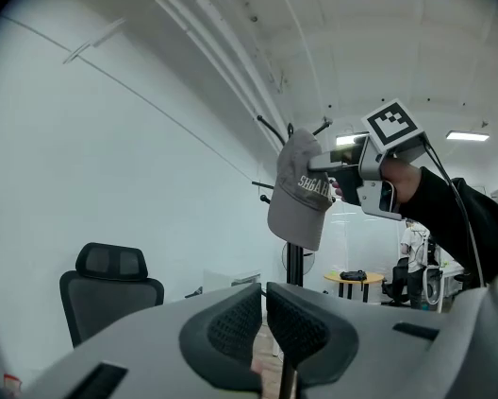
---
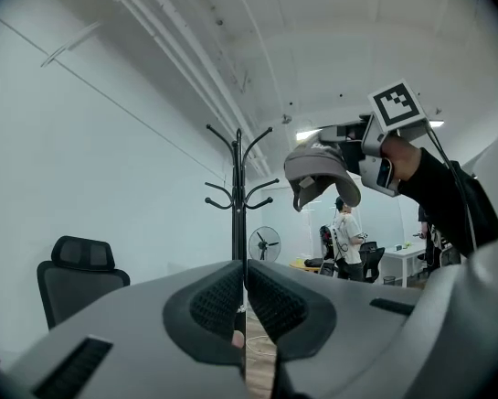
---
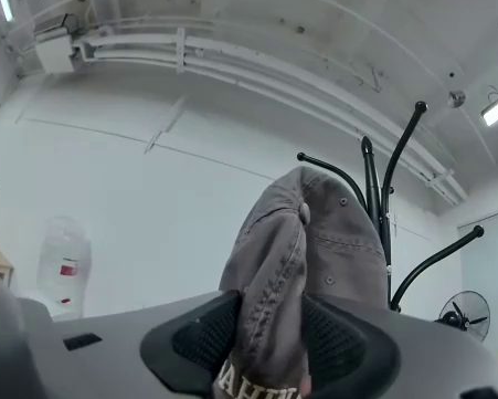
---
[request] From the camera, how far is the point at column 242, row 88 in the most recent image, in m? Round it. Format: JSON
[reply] {"value_m": 1.8}
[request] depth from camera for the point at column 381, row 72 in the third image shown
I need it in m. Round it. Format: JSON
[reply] {"value_m": 1.5}
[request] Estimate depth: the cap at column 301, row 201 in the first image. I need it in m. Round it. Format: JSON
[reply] {"value_m": 0.3}
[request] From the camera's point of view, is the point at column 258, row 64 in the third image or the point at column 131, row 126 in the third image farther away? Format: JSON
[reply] {"value": "point at column 131, row 126 in the third image"}
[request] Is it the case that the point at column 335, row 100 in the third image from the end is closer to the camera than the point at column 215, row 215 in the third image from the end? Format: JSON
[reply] {"value": false}
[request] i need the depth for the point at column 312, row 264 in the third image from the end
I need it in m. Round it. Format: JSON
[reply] {"value_m": 2.7}
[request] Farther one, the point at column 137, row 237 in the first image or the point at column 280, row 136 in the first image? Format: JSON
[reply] {"value": "point at column 137, row 237 in the first image"}
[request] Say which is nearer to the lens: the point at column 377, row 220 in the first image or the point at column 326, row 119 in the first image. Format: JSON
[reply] {"value": "point at column 326, row 119 in the first image"}
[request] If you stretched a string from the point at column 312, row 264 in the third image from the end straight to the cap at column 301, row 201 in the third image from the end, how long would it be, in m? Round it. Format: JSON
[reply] {"value_m": 3.1}
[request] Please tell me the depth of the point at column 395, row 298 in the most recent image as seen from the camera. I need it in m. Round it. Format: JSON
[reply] {"value_m": 0.2}
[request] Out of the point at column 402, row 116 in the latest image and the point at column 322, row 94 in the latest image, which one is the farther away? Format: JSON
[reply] {"value": "point at column 402, row 116 in the latest image"}
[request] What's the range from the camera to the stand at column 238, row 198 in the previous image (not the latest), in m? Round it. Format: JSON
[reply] {"value_m": 0.6}
